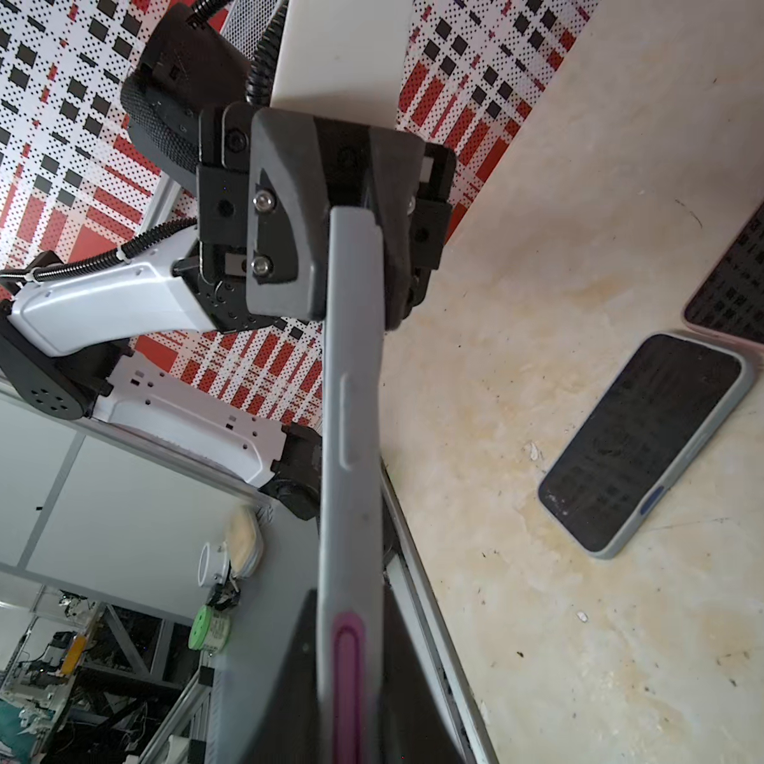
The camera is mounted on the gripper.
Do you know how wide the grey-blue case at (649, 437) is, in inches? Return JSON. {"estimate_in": 2.8}
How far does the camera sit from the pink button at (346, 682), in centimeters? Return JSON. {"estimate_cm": 6.4}
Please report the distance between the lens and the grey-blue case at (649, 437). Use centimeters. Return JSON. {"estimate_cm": 28.7}
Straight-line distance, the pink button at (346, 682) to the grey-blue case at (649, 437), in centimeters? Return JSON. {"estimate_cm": 30.2}
